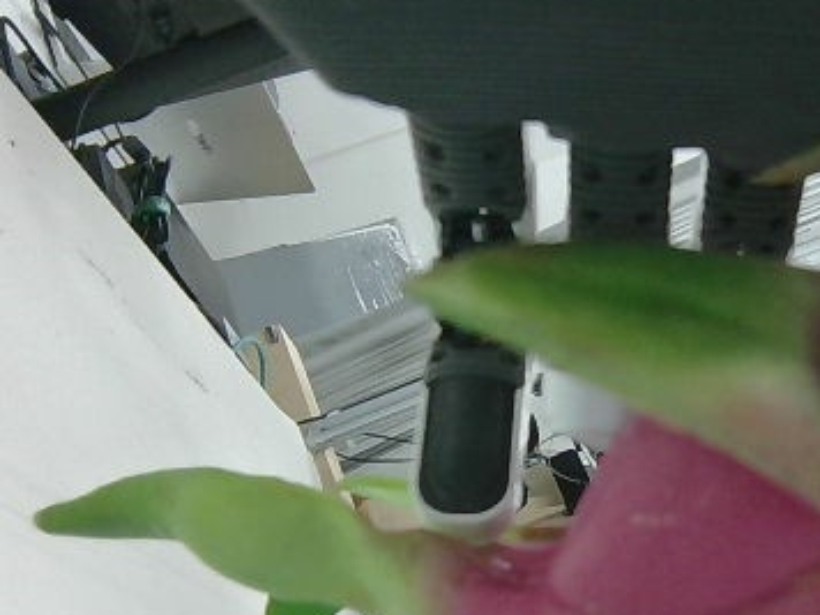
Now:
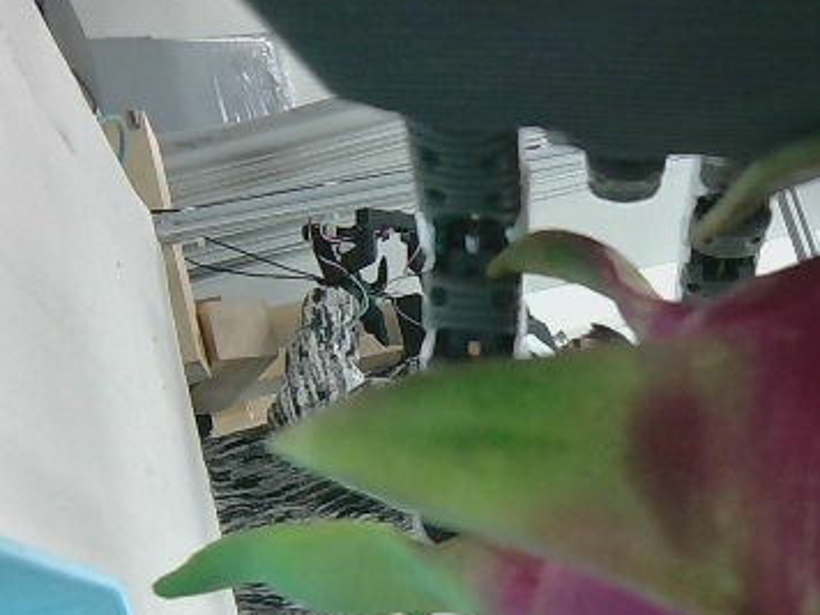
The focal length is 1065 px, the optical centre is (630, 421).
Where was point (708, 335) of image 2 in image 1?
moved
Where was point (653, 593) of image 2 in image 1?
moved
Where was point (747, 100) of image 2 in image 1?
on the gripper
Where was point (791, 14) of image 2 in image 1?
on the gripper
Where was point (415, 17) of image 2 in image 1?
on the gripper
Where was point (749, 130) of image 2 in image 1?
on the gripper
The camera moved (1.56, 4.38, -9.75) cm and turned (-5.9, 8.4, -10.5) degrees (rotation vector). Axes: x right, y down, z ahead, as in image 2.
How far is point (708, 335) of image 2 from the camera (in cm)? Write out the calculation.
Match in image 1: it moved, so can't triangulate
Depth by eye ≈ 10.0 cm
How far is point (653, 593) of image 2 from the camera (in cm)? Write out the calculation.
Match in image 1: it moved, so can't triangulate
Depth by eye ≈ 9.7 cm
